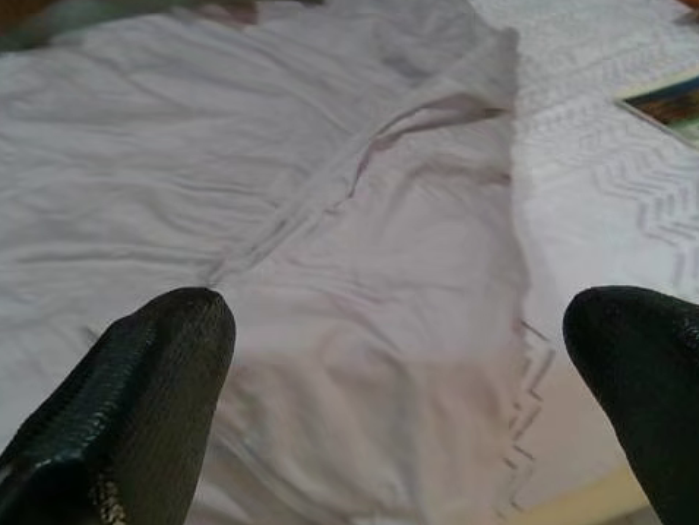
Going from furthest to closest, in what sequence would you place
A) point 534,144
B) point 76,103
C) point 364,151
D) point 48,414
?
1. point 76,103
2. point 534,144
3. point 364,151
4. point 48,414

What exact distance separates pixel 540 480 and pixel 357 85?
55.5cm

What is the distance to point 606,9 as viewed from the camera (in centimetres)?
92.7

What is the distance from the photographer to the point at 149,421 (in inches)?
2.70

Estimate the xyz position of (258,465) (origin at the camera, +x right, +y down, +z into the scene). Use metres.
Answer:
(-0.063, 0.140, 0.409)

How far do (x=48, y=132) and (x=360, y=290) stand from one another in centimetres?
61.4

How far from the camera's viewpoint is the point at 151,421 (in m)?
0.07

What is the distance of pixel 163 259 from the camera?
1.920 ft

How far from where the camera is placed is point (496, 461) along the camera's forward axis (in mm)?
416

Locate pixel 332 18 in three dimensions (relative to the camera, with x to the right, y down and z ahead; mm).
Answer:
(-28, -418, 1016)

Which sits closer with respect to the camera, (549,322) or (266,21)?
(549,322)

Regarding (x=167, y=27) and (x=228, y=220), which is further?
(x=167, y=27)

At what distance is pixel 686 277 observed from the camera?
50.0cm

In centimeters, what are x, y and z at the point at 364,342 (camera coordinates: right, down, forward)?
(1.1, 5.4, 40.0)

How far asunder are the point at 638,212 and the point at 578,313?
1.692ft

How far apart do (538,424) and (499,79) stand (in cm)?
40.3

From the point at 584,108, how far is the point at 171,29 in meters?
0.72

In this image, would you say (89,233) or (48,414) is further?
(89,233)

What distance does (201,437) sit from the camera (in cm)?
8.8

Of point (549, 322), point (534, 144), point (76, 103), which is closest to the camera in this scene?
point (549, 322)

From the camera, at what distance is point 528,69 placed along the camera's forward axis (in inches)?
32.52

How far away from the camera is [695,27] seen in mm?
826

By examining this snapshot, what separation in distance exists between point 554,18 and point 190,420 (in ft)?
3.33
